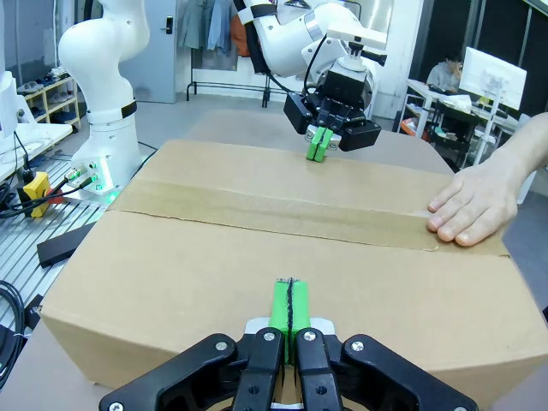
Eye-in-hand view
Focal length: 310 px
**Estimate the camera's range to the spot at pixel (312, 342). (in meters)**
0.100 meters.

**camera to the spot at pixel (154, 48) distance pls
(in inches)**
124.0 inches.

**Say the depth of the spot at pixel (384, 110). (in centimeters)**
390.8 centimeters.

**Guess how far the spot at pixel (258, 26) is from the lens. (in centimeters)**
47.7 centimeters.

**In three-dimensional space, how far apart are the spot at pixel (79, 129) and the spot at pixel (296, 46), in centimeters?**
336.7 centimeters.

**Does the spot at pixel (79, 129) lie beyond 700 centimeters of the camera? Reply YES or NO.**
NO.

